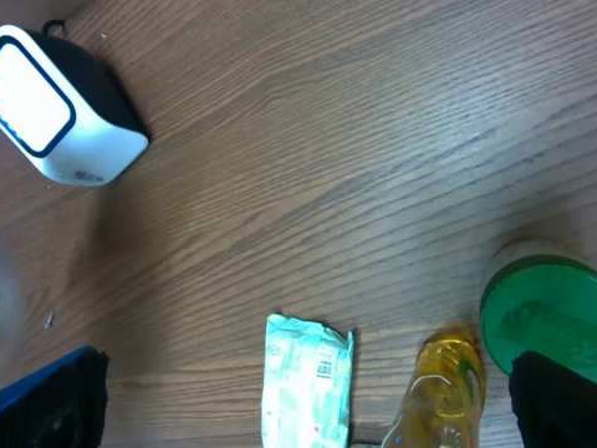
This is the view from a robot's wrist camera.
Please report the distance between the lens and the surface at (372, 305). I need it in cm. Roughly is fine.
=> roughly 31 centimetres
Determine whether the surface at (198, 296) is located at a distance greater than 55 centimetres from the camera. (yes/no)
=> no
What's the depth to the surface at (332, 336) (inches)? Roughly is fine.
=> roughly 12 inches
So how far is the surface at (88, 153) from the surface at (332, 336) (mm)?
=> roughly 264 millimetres
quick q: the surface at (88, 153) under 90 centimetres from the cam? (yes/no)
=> yes
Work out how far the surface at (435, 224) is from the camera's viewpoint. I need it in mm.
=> roughly 283 millimetres
